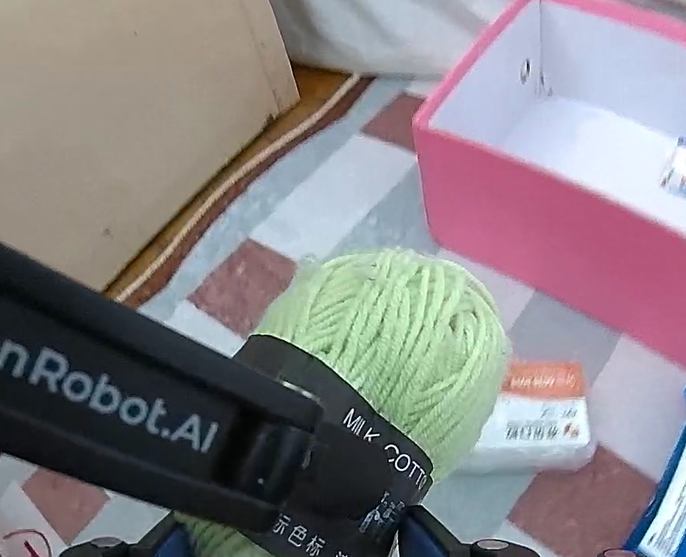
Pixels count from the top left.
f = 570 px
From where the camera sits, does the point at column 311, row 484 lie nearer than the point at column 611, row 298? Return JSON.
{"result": true}

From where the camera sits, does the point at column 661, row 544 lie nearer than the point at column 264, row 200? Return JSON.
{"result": true}

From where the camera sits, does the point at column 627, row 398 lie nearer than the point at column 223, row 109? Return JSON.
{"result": true}

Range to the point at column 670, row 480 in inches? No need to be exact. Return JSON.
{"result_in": 10}

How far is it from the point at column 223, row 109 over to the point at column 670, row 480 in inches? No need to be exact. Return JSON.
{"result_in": 16}

